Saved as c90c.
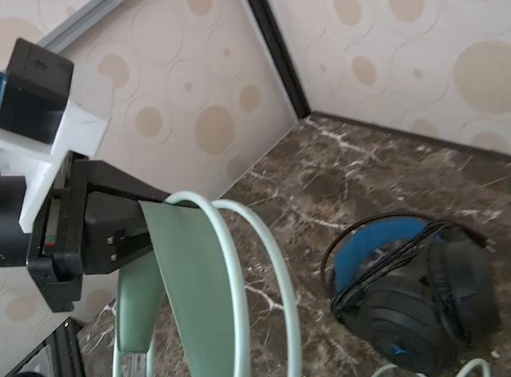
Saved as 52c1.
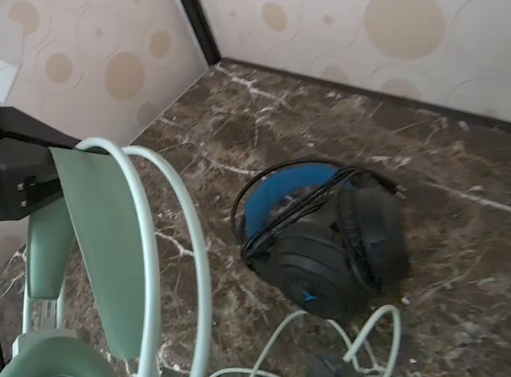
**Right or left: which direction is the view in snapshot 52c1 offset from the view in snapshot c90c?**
right

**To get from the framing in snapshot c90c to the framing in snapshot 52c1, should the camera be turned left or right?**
right

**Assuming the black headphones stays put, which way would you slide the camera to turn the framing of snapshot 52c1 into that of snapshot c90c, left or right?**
left

